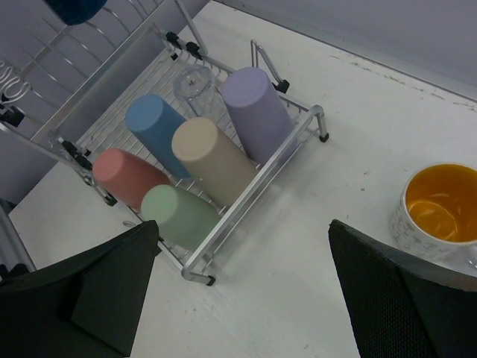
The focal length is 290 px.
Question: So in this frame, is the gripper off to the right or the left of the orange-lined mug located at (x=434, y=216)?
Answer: Left.

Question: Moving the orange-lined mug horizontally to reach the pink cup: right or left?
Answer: Left.

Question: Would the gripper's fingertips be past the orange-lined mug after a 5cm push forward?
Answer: No.

